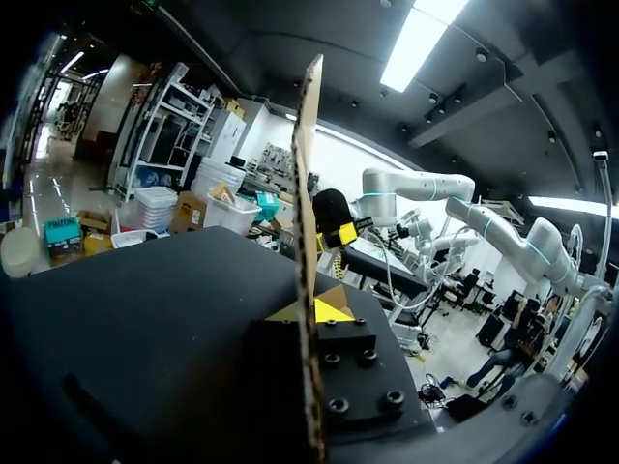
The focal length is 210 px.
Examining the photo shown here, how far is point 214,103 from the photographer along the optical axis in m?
3.193

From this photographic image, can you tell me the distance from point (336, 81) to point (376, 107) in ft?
3.483

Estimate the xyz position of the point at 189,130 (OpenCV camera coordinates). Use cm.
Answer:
(-221.5, -174.8, 292.7)

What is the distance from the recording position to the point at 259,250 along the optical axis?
682mm

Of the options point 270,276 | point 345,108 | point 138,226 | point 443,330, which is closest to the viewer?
point 270,276

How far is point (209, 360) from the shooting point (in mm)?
208

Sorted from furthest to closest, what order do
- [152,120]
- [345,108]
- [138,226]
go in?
[345,108] → [152,120] → [138,226]

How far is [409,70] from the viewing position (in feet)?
4.357

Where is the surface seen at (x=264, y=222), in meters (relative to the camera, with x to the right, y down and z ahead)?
(-0.397, -0.037, 1.711)

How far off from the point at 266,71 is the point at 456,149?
4782mm

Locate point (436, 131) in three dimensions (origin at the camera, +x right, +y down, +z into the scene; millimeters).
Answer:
(2225, -1690, 2835)

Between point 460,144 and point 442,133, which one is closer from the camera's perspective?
point 442,133

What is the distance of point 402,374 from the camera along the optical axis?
31.3cm

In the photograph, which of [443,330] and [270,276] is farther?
[443,330]

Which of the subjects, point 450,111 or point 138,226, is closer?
point 138,226

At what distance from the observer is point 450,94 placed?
2.042 meters

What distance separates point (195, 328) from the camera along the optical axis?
250 millimetres

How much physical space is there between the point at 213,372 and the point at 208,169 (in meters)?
1.856

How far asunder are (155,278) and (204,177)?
1.666m

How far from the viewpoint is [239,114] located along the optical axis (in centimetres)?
393.1

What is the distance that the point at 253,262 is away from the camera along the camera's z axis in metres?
0.575

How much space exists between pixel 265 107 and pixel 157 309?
5.374 meters

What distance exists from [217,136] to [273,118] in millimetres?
2074
